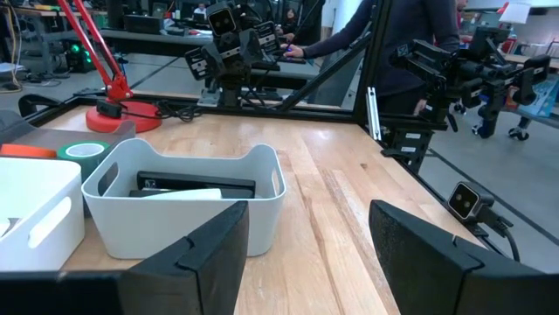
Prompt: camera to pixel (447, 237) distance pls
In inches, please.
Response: Depth: 2.9 in.

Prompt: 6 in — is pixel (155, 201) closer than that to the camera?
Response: No.

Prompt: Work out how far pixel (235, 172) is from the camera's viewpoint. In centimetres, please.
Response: Depth: 40.3 cm.

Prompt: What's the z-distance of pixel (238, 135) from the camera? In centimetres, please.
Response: Somewhere near 62.8 cm.

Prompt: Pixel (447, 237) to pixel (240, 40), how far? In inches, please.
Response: Straight line: 21.1 in.

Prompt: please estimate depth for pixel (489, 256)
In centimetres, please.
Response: Looks like 6.3 cm.

